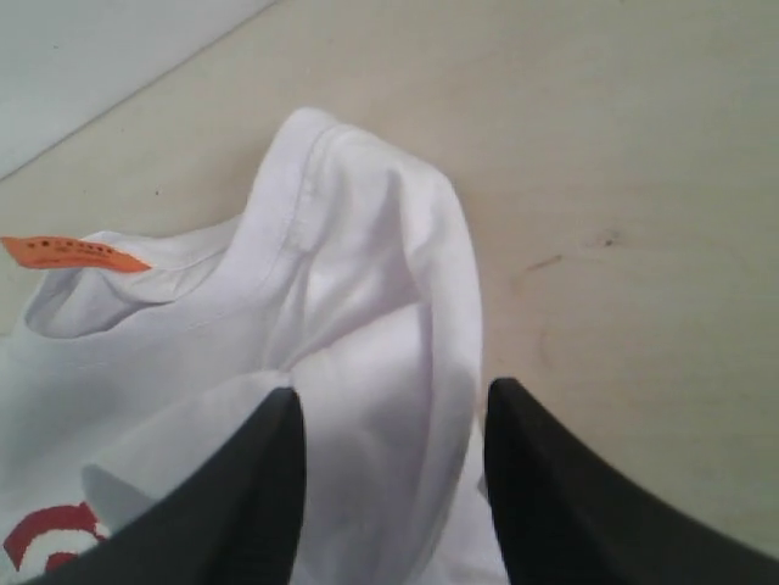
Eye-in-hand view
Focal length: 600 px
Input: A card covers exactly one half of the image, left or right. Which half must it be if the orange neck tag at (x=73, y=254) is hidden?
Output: left
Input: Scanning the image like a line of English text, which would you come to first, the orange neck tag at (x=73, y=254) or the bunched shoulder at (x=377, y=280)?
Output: the orange neck tag
